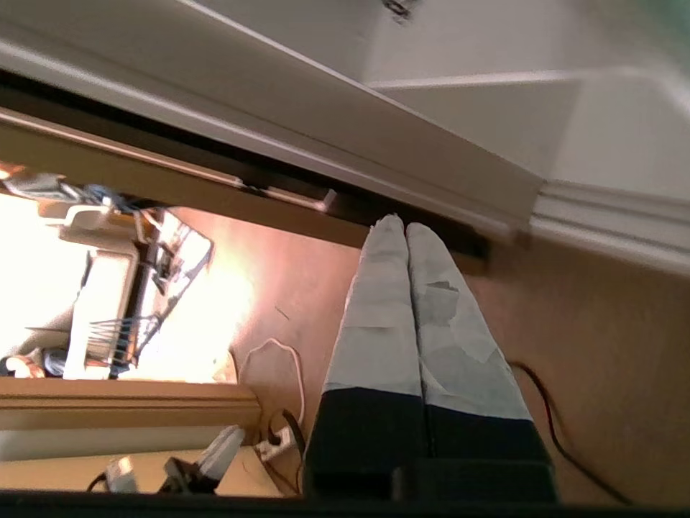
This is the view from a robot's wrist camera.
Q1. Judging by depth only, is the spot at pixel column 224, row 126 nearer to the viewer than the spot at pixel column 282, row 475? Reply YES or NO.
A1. YES

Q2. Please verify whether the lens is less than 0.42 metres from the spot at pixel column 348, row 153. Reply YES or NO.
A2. NO

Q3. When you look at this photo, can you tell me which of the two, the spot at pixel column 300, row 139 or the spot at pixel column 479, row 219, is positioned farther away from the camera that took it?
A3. the spot at pixel column 479, row 219

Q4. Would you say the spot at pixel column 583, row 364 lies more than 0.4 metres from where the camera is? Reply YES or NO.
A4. YES

